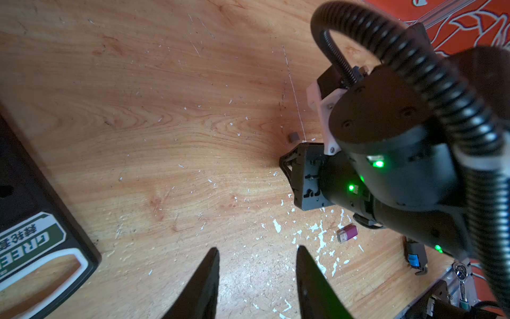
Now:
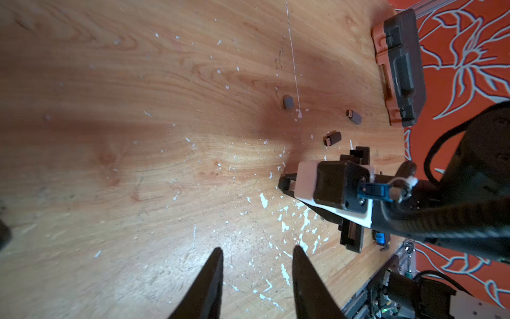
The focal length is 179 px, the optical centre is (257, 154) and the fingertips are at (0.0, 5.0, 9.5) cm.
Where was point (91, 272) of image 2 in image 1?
[146, 286]
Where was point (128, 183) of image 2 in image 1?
[169, 218]
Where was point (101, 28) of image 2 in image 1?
[150, 113]
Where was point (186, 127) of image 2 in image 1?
[208, 171]
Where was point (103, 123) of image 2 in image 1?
[152, 177]
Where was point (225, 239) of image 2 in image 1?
[244, 261]
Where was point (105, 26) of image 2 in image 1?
[152, 111]
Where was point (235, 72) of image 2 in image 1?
[245, 121]
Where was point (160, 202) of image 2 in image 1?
[191, 231]
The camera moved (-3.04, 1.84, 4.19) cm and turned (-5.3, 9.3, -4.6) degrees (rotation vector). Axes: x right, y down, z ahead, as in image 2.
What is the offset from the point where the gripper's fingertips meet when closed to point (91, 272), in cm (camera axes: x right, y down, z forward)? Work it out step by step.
Match in image 1: (146, 286)
Lens distortion: small
Corrected for the turn = (146, 286) rotated by (5.3, -9.3, 4.6) degrees = (99, 266)
Disparity in x = 99 − 91 = 8 px, too small to triangulate
Estimated depth ≈ 13.6 cm
Right of the camera ≈ -12.7 cm
Down from the camera ≈ 8.5 cm
Offset = (right, down, depth) − fingertips = (-12.7, 8.5, 13.6) − (0.0, 5.0, 9.5) = (-12.7, 3.5, 4.1) cm
Between the fingers? no
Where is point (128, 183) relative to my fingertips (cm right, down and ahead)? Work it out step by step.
Match in image 1: (169, 218)
Lens distortion: small, but non-square pixels can throw off triangulation
Estimated depth ≈ 15.0 cm
Right of the camera ≈ -10.9 cm
Down from the camera ≈ 2.3 cm
Offset = (right, down, depth) − fingertips = (-10.9, 2.3, 15.0) − (0.0, 5.0, 9.5) = (-10.9, -2.7, 5.5) cm
Between the fingers? no
